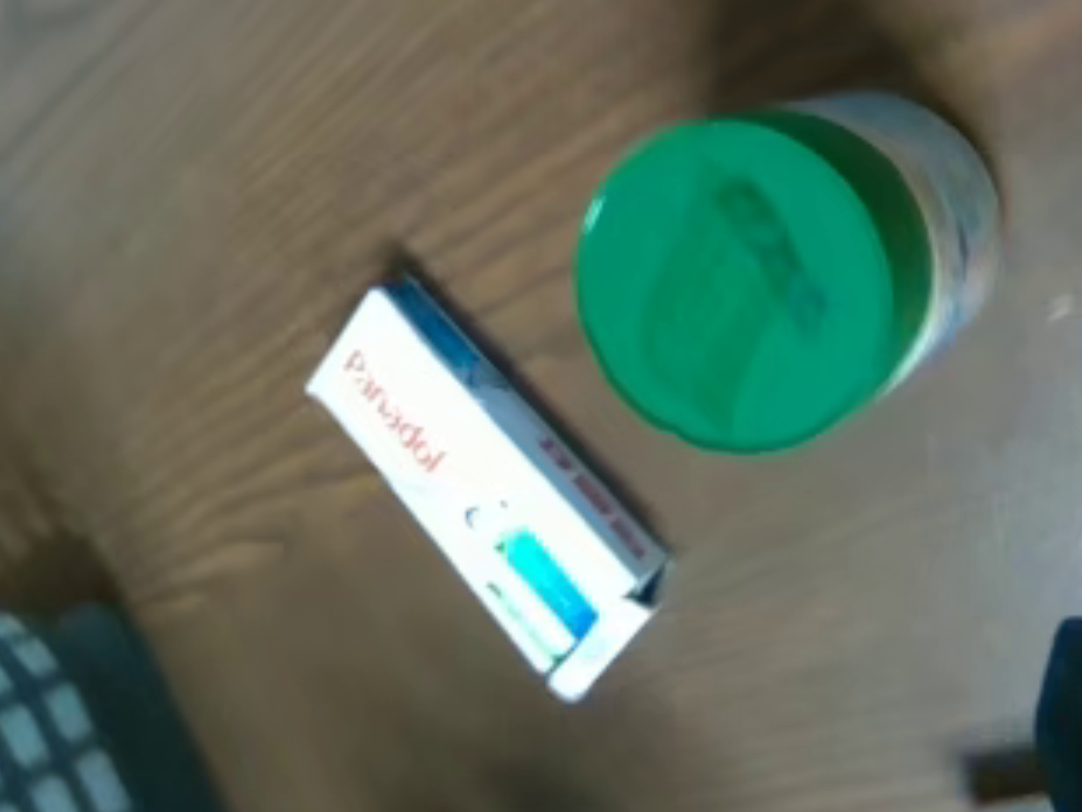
<question>Measure the box located at (558, 558) for me, longest side.</question>
<answer>Approx. 12.9 centimeters</answer>
<question>how wide is the box located at (558, 558), more than 10 centimeters?</question>
<answer>No</answer>
<question>i need the depth for the box located at (558, 558)</question>
<answer>Approx. 33.0 centimeters</answer>
